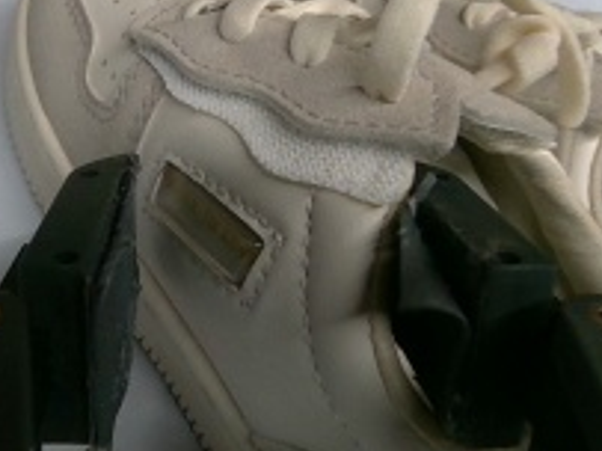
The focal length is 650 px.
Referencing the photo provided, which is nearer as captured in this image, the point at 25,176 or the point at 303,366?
the point at 303,366

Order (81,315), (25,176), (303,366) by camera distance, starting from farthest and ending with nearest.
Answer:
(25,176) → (303,366) → (81,315)

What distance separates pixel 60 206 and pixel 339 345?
4.1 cm

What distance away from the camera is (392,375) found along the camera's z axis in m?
0.09

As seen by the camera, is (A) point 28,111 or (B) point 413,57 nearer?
(B) point 413,57

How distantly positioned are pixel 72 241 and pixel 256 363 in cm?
3.5

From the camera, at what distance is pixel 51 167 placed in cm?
12.1

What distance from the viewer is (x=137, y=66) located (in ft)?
0.35

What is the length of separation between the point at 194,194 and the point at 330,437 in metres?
0.04

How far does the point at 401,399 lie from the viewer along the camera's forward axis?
0.284 feet

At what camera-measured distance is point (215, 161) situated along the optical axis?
0.310 feet

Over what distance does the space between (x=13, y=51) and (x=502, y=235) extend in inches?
4.50

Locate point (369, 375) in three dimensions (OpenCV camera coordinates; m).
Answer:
(0.008, 0.019, 0.087)

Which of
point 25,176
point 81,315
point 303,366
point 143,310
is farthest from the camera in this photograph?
point 25,176

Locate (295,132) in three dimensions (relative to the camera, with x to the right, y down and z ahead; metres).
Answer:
(-0.001, -0.013, 0.092)

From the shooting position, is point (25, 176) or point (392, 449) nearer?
point (392, 449)

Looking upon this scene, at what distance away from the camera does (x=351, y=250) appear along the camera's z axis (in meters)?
0.09

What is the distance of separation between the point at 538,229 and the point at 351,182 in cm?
3.4

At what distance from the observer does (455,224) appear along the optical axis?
0.08 meters

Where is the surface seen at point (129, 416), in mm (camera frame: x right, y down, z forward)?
(-33, 37, 123)

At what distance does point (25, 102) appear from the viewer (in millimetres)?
133

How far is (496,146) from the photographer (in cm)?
10.3
